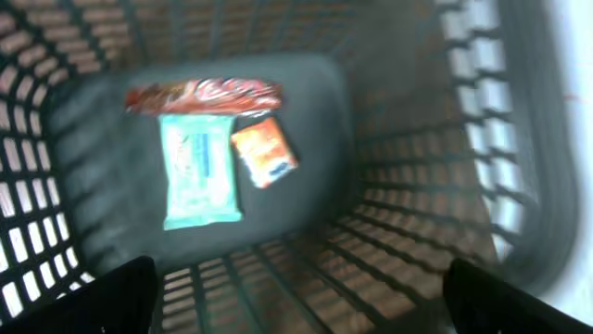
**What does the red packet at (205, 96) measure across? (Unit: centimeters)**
About 3.9 cm across.

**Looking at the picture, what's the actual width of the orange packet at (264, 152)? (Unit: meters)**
My estimate is 0.059 m.

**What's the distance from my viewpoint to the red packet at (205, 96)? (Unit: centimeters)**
That's 34.4 cm.

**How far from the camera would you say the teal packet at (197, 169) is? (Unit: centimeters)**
It's 34.4 cm away.

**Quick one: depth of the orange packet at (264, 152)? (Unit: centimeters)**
Estimated at 36.4 cm.

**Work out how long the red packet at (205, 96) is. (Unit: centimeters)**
Maybe 17.0 cm.

